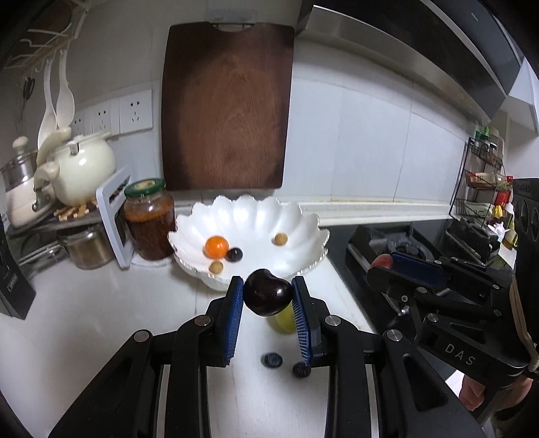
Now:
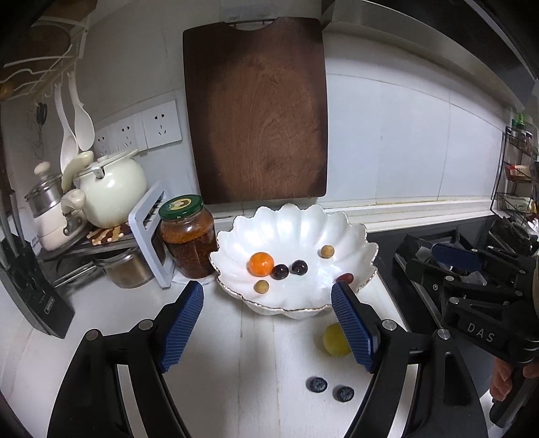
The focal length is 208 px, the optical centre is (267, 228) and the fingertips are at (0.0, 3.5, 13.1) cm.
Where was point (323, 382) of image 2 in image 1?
[278, 358]
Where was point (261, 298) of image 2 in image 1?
[215, 277]
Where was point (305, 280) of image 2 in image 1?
[258, 263]
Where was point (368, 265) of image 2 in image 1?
[319, 250]
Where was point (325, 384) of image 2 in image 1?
[280, 359]
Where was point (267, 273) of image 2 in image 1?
[222, 256]
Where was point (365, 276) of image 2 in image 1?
[315, 258]
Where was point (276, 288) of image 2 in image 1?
[230, 269]
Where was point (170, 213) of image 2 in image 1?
[135, 191]
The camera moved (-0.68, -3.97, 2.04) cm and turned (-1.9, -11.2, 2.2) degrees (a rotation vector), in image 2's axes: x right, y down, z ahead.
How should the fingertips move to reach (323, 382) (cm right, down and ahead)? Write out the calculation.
Match in image 1: (278, 358)
Lens distortion: too large to triangulate
Estimated depth ≈ 19.5 cm
Right of the camera ≈ 6.9 cm
Down from the camera ≈ 18.8 cm
Offset = (right, down, depth) - fingertips = (6.9, 18.8, 19.5) - (0.0, 3.5, 13.1) = (6.9, 15.3, 6.4) cm
Would closing now pinch that exact spot? no
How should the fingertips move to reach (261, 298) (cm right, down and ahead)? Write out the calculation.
Match in image 1: (215, 277)
Lens distortion: small
Corrected for the turn = (215, 277) rotated by (1.9, 11.2, -2.2) degrees = (259, 270)
Disparity in y = 270 - 298 = -28 px
Pixels from centre = 270 - 228 = 42 px
Depth = (focal length · move down - pixels from centre · move ahead) / disparity = (208 · (-3.97) - 42 · 2.04) / (-28) = (-825.76 - 85.68) / (-28) = -911.44 / (-28) = 32.6 cm
Right of the camera ≈ -1.0 cm
Down from the camera ≈ 11.3 cm
Offset = (right, down, depth) - fingertips = (-1.0, 11.3, 32.6) - (0.0, 3.5, 13.1) = (-1.0, 7.8, 19.5) cm
Would closing now pinch that exact spot? no
